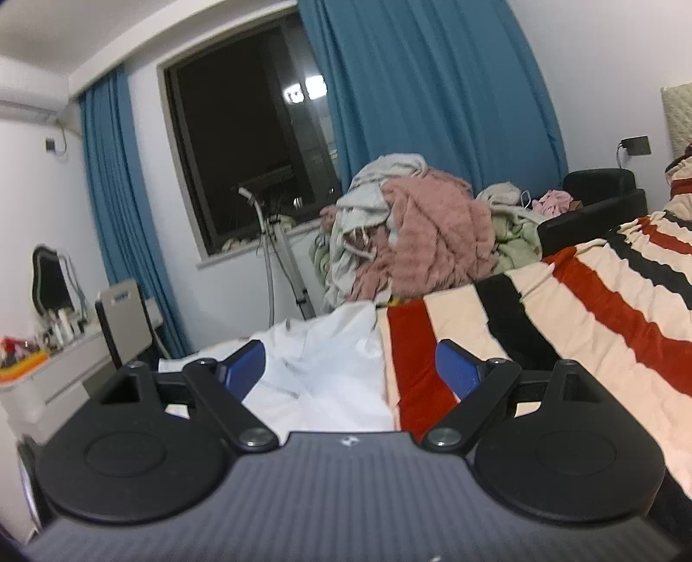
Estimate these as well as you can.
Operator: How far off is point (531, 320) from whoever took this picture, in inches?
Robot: Around 21.4 in.
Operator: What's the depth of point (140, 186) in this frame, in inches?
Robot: It's 68.4 in away.
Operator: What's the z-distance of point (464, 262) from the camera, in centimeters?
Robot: I'd say 124.2 cm.
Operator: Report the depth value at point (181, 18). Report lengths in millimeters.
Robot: Estimated at 1351 mm.
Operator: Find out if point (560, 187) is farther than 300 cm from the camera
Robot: no
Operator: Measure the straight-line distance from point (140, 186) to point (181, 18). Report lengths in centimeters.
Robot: Roughly 116.2 cm.
